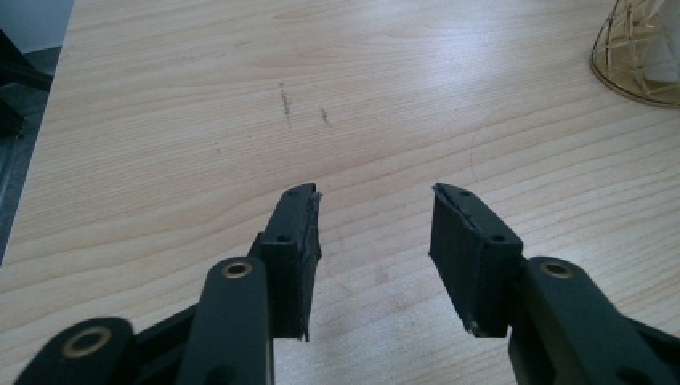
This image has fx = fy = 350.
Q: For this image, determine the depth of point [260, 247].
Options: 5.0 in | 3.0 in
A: 3.0 in
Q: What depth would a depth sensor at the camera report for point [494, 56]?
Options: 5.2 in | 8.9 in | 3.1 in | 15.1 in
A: 8.9 in
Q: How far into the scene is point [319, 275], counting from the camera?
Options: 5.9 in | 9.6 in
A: 5.9 in
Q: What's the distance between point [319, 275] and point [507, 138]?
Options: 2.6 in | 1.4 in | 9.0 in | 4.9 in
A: 4.9 in
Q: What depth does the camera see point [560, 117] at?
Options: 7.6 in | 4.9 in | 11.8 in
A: 7.6 in
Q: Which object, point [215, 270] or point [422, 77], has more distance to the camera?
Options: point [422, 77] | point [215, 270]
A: point [422, 77]
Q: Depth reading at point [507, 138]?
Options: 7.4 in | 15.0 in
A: 7.4 in
